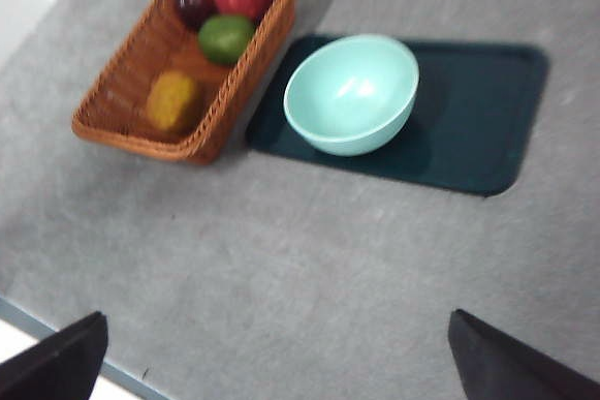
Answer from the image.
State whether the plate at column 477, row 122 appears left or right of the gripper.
right
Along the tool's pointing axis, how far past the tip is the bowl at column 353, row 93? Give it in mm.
367
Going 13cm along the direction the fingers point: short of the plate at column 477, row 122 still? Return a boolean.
True
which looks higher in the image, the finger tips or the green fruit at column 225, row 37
The green fruit at column 225, row 37
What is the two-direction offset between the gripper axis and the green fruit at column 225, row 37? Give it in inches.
left by 2 and up by 3
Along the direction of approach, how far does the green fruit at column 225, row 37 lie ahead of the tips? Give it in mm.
439
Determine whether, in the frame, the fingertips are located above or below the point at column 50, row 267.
Below
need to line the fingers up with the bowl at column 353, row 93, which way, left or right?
right
